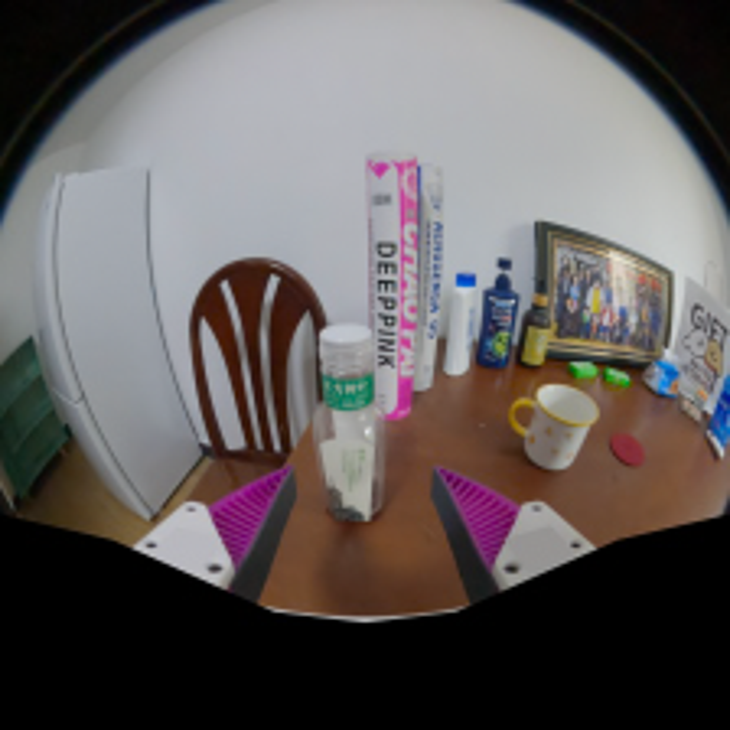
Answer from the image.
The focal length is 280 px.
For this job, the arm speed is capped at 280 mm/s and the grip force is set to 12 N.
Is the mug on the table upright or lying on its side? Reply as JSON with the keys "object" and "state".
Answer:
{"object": "mug", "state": "upright"}
Which lies at a shorter distance from the camera: the green label at pixel (347,392) or the blue bottle at pixel (500,317)?
Answer:
the green label
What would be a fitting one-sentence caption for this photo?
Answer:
A gripper with two jaws faces a clear bottle on a brown table, with a mug, tall tubes and a framed group photo nearby.
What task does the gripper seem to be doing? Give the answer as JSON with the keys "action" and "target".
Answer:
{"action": "reaching to grasp", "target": "clear bottle with a white cap"}
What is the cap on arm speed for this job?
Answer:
280 mm/s
